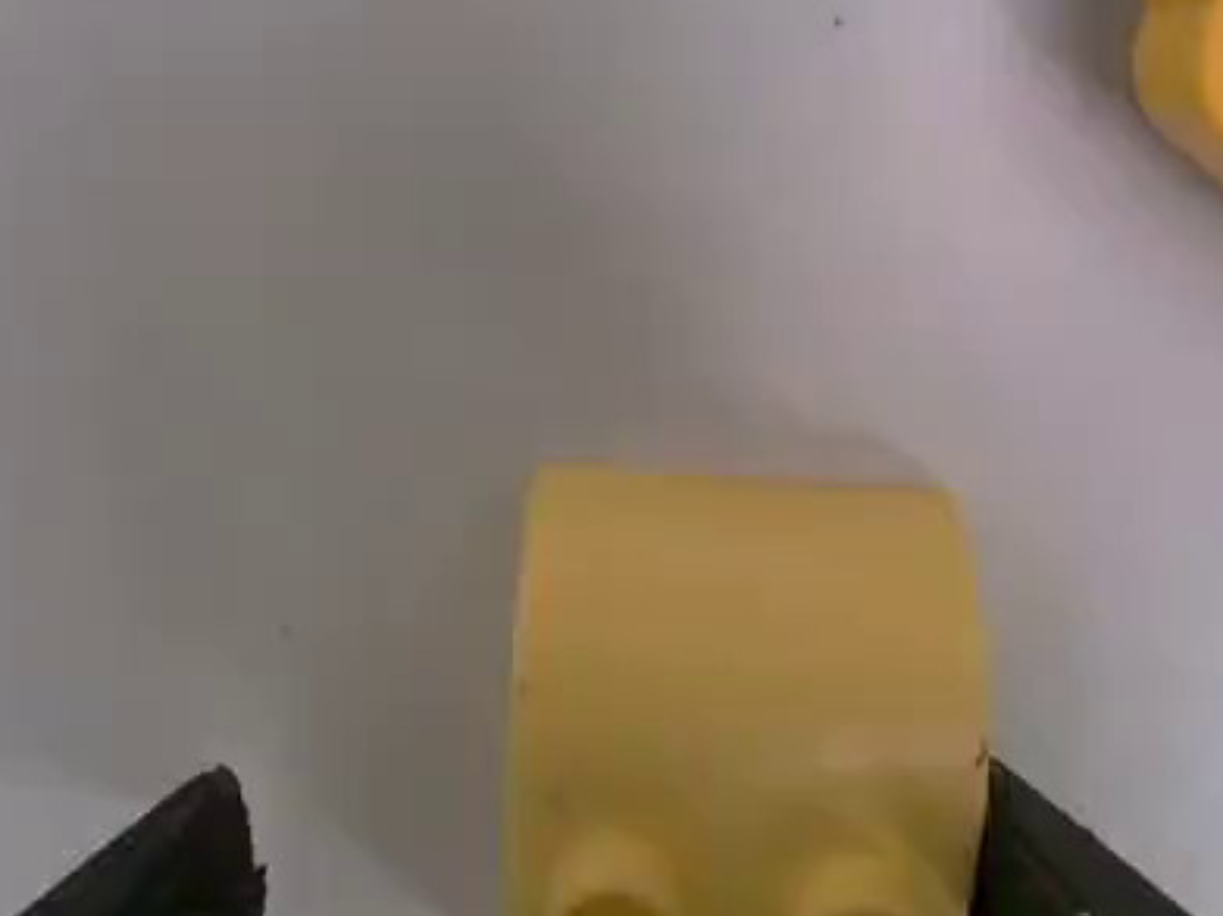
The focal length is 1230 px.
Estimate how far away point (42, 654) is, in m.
0.10
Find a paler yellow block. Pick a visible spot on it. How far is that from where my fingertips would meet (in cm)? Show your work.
Where the fingertips would meet: pixel (596, 830), depth ≈ 9.5 cm
Paler yellow block: pixel (745, 748), depth ≈ 7.3 cm
Forward = object depth − fingertip depth = 7.3 − 9.5 = -2.2 cm
Right of the fingertips ≈ 0.9 cm
Down from the fingertips ≈ -1.3 cm
Total distance = √(forward² + right² + down²) = √((-2.2)² + 0.9² + (-1.3)²) = 2.7 cm
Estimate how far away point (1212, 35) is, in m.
0.07
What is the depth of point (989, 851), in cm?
8.0
